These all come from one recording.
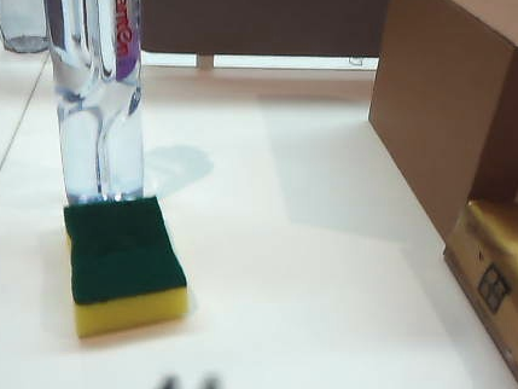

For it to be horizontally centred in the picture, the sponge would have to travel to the right.
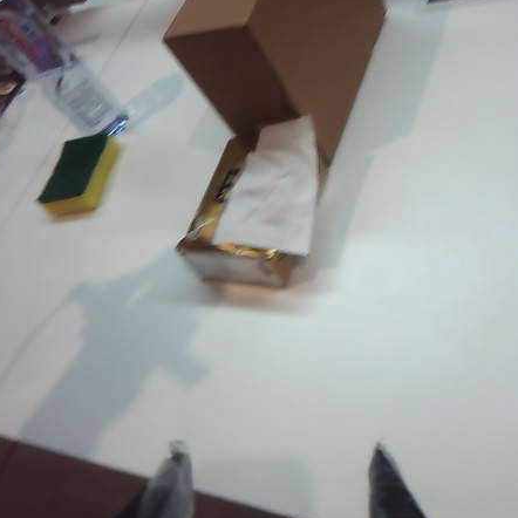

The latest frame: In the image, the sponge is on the left.
